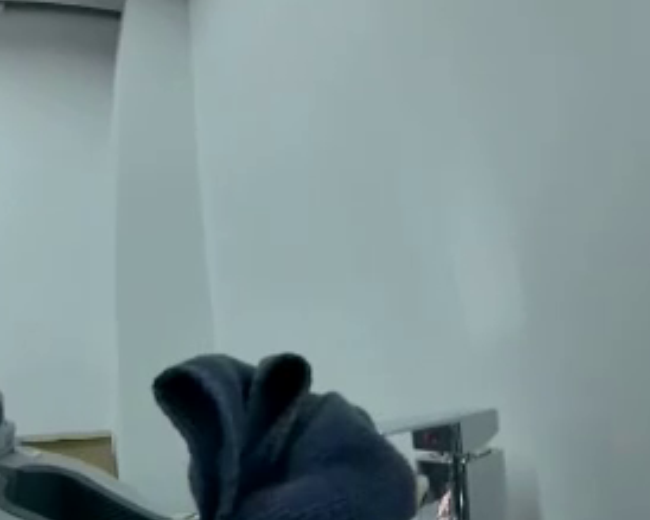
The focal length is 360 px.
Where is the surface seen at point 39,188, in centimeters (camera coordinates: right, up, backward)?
(-81.3, 25.8, -86.3)

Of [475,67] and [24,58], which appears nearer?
[475,67]

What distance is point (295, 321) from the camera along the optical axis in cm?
46.6

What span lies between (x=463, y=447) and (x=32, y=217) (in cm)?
112.5

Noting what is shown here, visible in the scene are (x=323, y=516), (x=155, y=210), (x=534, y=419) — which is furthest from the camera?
(x=155, y=210)

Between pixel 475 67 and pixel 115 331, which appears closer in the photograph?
pixel 475 67

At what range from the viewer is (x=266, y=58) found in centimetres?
60.8

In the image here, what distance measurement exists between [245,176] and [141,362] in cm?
38.3

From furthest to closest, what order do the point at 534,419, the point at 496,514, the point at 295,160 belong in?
the point at 295,160 → the point at 534,419 → the point at 496,514

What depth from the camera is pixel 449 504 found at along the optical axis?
17.0cm

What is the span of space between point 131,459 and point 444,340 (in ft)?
1.776

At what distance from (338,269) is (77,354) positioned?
746 millimetres

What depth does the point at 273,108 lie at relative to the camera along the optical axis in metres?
0.571

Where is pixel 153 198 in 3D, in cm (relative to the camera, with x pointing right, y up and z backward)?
(-36.0, 14.6, -72.4)

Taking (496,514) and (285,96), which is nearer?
(496,514)

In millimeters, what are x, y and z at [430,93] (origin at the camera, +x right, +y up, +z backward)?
(97, 151, -331)

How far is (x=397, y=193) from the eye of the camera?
355 mm

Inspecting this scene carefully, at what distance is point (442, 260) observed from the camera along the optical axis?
0.306m

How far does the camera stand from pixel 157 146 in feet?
2.584

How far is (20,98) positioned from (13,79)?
112 millimetres

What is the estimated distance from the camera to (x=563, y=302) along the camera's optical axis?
223 mm

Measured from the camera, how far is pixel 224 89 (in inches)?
29.61

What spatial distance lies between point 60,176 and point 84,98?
0.356 m
